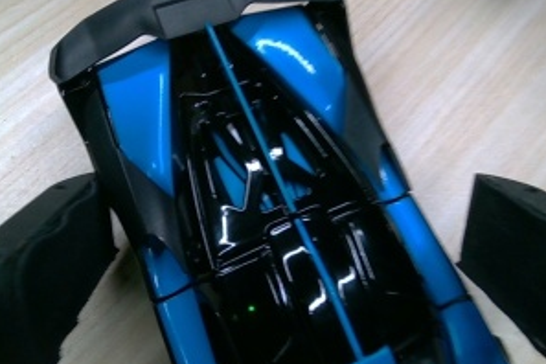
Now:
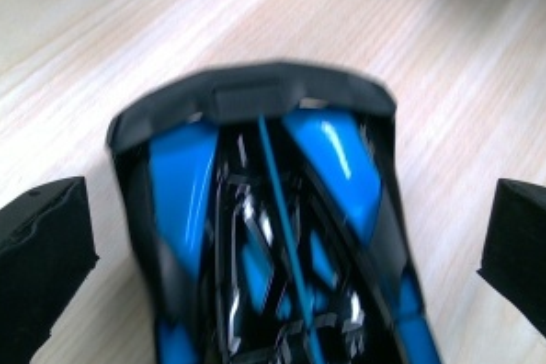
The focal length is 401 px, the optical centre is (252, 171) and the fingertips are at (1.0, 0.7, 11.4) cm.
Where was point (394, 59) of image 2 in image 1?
[405, 24]
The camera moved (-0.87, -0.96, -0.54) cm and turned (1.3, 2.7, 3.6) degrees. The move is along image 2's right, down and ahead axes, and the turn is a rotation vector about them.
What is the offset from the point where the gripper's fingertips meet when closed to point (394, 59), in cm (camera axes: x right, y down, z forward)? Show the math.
Match in image 1: (405, 24)
Lens distortion: small
With the camera's turn undone = (405, 24) rotated by (-1.3, -2.7, -3.6) degrees = (374, 28)
Disparity in y = 28 − 59 = -31 px
Pixels from centre = 28 − 171 = -143 px
Depth = (focal length × move down − pixels from centre × move ahead) ÷ disparity = (401 × (-0.96) − (-143) × (-0.54)) ÷ (-31) = (-384.96 − 77.22) ÷ (-31) = -462.18 ÷ (-31) = 14.9 cm
Right of the camera = (x − centre x) × depth ÷ focal length = (394 − 252) × 14.9 ÷ 401 = 5.3 cm
Down from the camera = (y − centre y) × depth ÷ focal length = (59 − 171) × 14.9 ÷ 401 = -4.2 cm
Offset = (right, down, depth) − fingertips = (5.3, -4.2, 14.9) − (1.0, 0.7, 11.4) = (4.3, -4.9, 3.5) cm
Between the fingers? no
